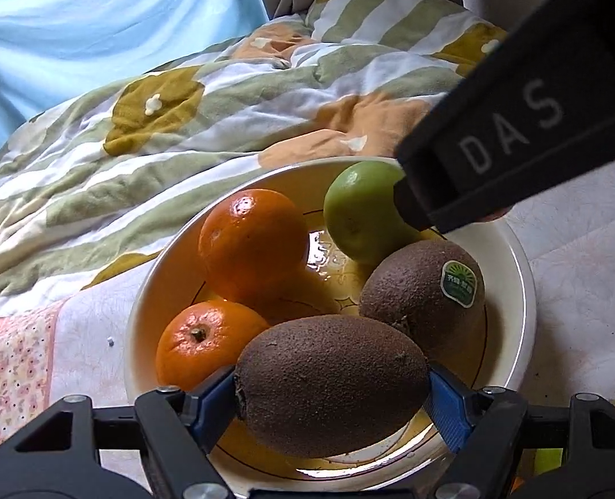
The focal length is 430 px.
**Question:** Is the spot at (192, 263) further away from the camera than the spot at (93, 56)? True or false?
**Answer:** false

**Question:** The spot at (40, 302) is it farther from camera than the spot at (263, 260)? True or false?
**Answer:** true

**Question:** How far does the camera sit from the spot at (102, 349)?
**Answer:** 24.8 centimetres

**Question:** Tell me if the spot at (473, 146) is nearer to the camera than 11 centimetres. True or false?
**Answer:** true

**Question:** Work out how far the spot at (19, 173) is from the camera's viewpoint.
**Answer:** 91.1 centimetres

